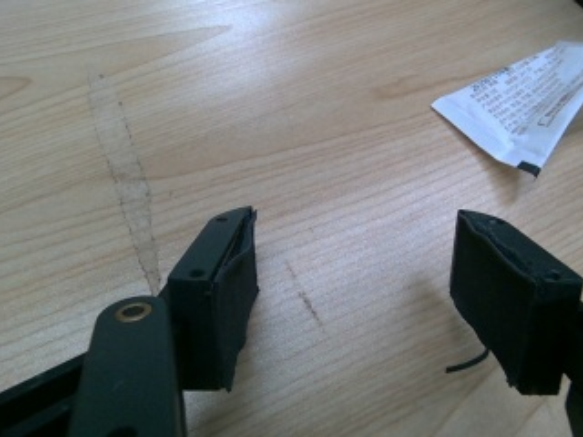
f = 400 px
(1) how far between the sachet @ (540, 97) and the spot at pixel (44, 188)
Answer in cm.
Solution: Approx. 16.5 cm
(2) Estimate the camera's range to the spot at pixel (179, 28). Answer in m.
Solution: Approx. 0.153 m
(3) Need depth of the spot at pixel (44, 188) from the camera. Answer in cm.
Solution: Approx. 12.1 cm
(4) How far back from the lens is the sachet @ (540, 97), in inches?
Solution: Approx. 5.2 in
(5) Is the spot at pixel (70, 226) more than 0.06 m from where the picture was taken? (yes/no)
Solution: Yes
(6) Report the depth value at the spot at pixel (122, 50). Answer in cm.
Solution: Approx. 14.7 cm
